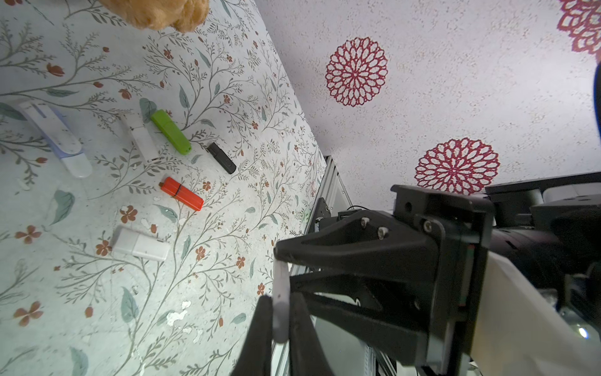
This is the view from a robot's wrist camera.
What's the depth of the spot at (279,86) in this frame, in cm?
Roughly 54.8 cm from the viewpoint.

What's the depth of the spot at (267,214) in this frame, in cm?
Roughly 40.5 cm from the viewpoint.

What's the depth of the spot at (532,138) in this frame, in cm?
Roughly 59.5 cm from the viewpoint.

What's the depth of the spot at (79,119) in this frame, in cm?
Roughly 19.7 cm from the viewpoint.

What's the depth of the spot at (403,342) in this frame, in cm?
Roughly 11.5 cm from the viewpoint.

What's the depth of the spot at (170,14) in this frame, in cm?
Roughly 19.9 cm from the viewpoint.

